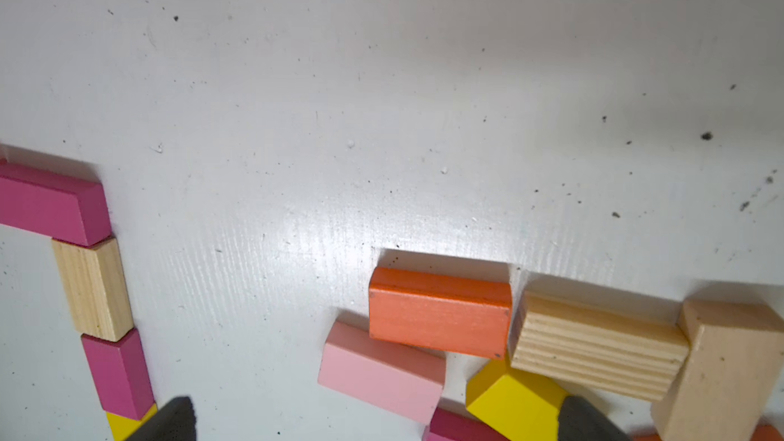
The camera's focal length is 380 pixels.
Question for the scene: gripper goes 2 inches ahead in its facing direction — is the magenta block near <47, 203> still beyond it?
Yes
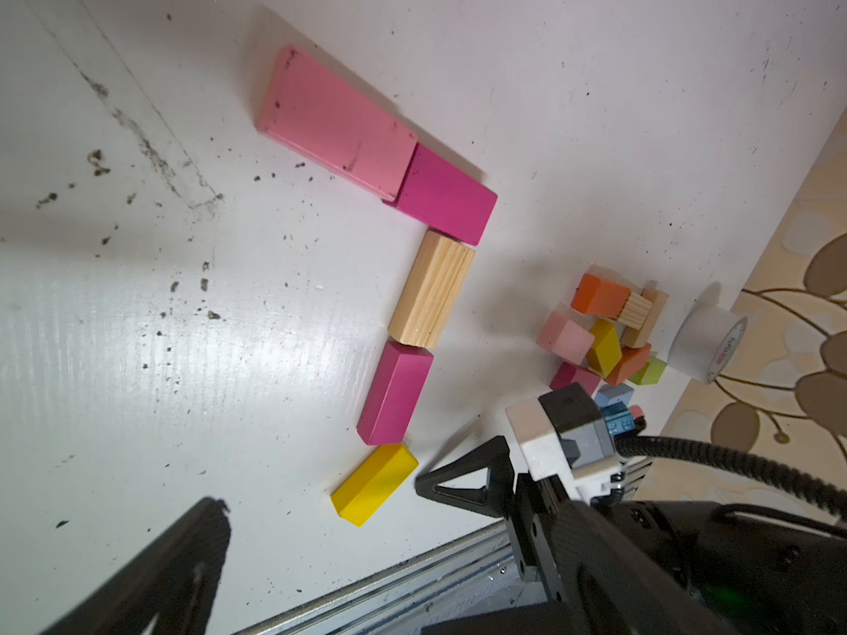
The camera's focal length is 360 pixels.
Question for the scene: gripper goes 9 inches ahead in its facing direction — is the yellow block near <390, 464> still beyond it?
No
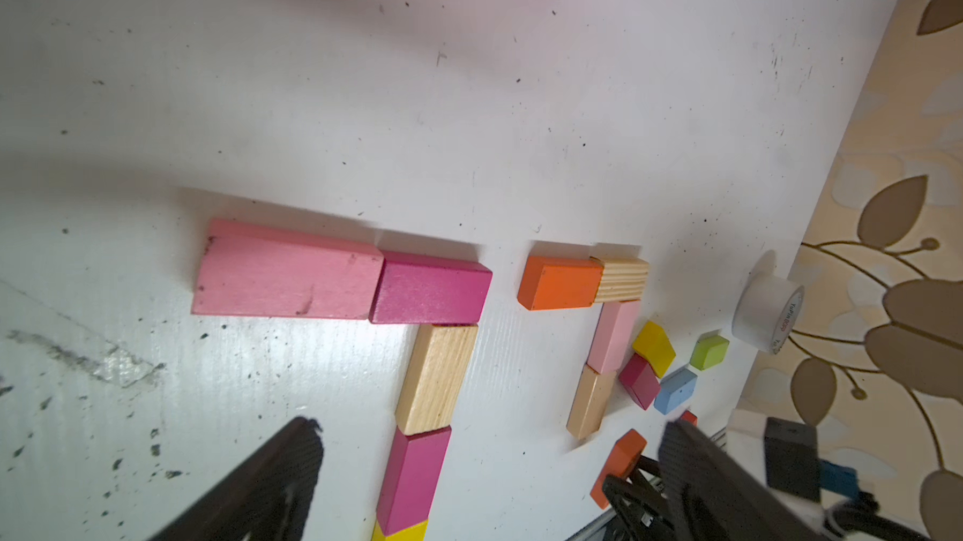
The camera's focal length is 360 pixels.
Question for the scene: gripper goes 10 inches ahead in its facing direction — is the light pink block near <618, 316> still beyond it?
No
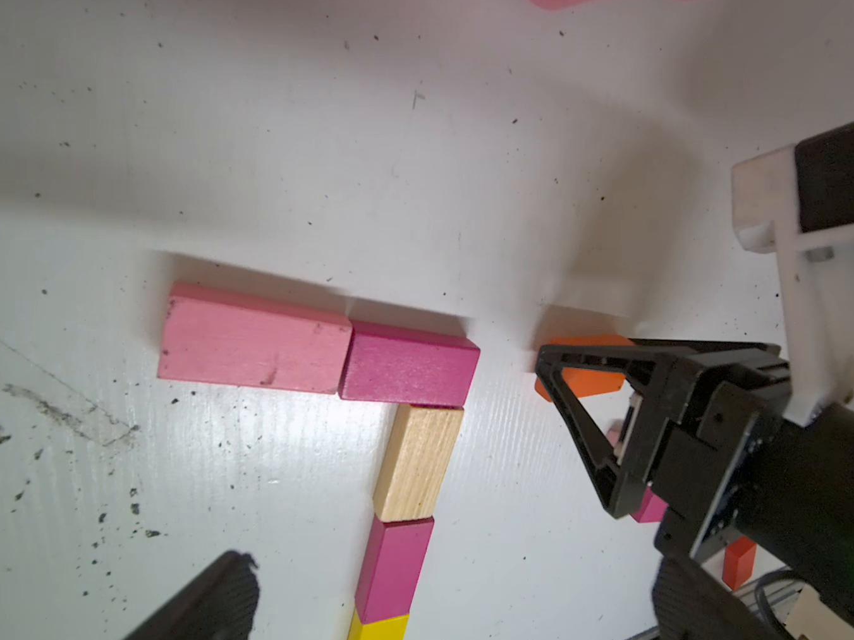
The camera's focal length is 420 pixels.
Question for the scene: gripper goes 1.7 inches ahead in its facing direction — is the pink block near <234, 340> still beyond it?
Yes
